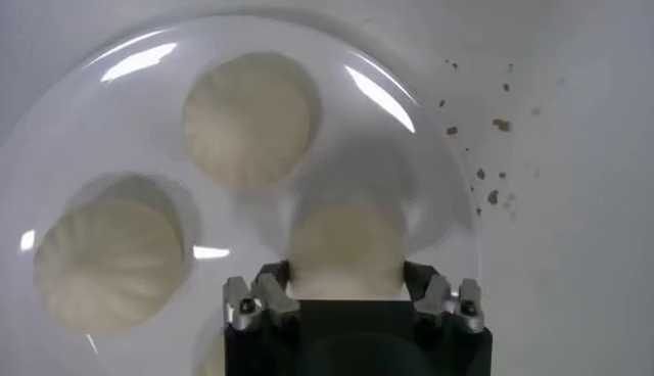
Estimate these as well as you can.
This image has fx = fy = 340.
The estimated depth of the spot at (489, 206) from the camera is 258 millimeters.
The estimated depth of the spot at (500, 330) from the camera is 260 millimeters.
The estimated depth of the spot at (549, 159) from the camera is 263 millimeters.
The estimated depth of the spot at (5, 113) from the camera is 219 millimeters.
The estimated depth of the spot at (362, 247) from the camera is 226 millimeters.
The estimated depth of the spot at (24, 150) from the camera is 201 millimeters.
In the real scene, the spot at (489, 206) and the spot at (362, 247) are separated by 110 millimeters, point to point.
